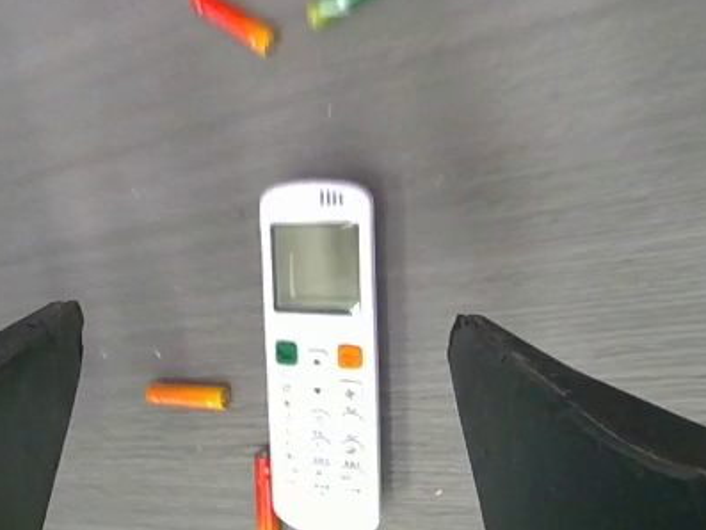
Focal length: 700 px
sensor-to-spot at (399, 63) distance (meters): 0.266
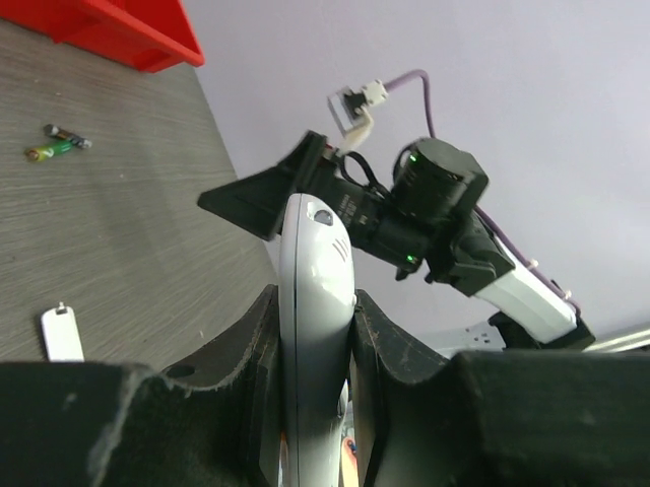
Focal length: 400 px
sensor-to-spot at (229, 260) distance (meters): 0.603
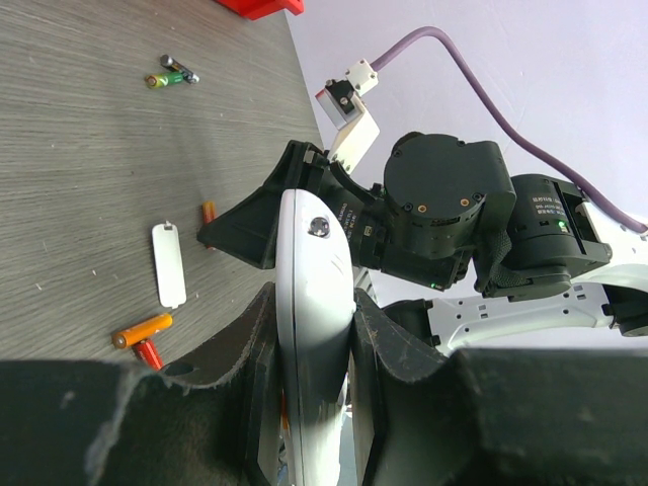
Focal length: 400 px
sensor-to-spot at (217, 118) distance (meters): 0.416
